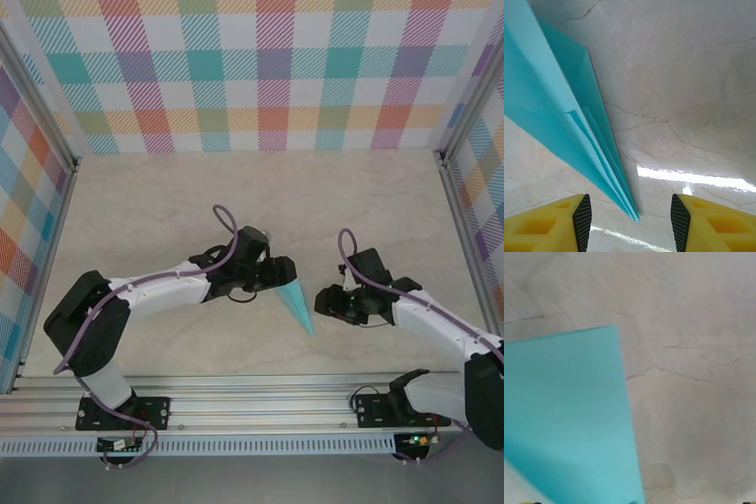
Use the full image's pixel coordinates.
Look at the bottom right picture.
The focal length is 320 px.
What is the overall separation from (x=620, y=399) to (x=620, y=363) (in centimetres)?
2.2

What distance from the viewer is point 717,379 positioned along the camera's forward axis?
258 mm

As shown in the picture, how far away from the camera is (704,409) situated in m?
0.25

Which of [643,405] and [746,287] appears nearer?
[643,405]

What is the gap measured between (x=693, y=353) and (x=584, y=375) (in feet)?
0.32

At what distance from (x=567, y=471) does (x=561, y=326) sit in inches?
3.16

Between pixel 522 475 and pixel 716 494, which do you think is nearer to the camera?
pixel 522 475

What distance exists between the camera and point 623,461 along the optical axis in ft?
0.64

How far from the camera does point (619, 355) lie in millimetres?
199

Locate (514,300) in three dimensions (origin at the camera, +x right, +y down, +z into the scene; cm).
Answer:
(-5.8, -3.9, 16.2)

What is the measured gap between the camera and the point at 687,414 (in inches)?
9.28

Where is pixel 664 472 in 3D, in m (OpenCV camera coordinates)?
(0.024, 0.067, 0.219)

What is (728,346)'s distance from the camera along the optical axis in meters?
0.27

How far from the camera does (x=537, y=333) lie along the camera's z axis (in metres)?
0.17

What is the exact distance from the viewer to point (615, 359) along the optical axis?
197 mm

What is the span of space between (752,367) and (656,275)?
0.433 ft
